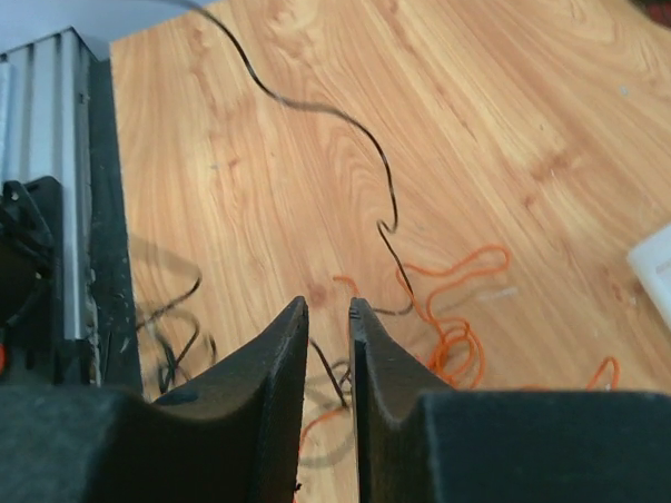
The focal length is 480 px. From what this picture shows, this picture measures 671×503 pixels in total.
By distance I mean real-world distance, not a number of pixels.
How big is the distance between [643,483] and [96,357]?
34.7 centimetres

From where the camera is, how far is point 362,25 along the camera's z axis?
40.6 centimetres

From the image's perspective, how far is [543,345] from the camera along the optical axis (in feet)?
0.810

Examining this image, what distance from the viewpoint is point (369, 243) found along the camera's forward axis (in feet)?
0.983

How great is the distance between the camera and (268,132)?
365 millimetres

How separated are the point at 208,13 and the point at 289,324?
439mm

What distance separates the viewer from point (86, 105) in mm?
458

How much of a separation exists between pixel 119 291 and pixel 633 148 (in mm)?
358

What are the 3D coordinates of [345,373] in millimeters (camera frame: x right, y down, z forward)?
(6, 67, 263)

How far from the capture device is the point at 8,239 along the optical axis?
308mm

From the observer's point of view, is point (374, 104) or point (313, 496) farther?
point (374, 104)

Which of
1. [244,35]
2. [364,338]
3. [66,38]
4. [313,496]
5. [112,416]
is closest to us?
[112,416]

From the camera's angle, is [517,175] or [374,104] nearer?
[517,175]

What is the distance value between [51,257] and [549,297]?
0.325 metres

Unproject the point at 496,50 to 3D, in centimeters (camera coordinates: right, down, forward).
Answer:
(12.3, -15.3, 35.8)

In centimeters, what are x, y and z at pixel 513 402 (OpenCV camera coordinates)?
(1.2, 1.1, 3.3)

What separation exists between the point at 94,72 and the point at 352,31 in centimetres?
27.2

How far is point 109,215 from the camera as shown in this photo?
15.08 inches

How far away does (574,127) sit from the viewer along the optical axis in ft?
1.013

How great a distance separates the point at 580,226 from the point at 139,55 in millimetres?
410

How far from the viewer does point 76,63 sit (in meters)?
0.481

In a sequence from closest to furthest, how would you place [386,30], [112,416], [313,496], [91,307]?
[112,416], [313,496], [91,307], [386,30]

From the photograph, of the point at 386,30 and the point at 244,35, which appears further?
the point at 244,35
